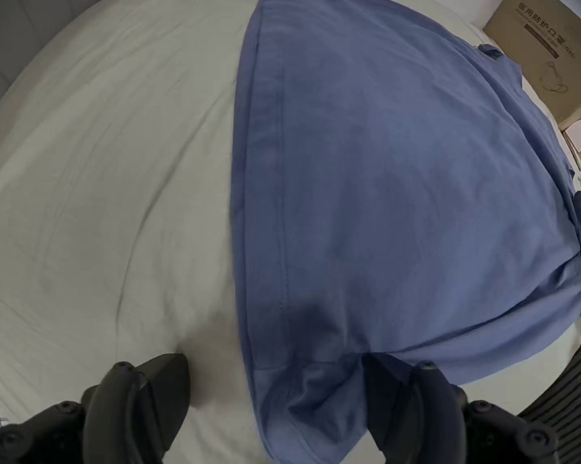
Input: How much distance separates the camera from the surface at (234,171) (cm)? A rough figure will do.
Output: approximately 11 cm
Input: How much distance separates the camera from the surface at (354,69) (cm)? A rough figure will do.
Output: approximately 18 cm
Input: How much distance separates the camera from the surface at (275,55) (cm)? A rough figure will do.
Output: approximately 15 cm
Input: How much distance separates the camera from the surface at (192,432) (cm)? A rough figure will do.
Output: approximately 7 cm
Input: How much distance separates the camera from the surface at (367,273) (cm)? A rough figure will do.
Output: approximately 14 cm
Input: How much distance separates the camera from the surface at (133,83) (cm)? A rough figure will do.
Output: approximately 12 cm
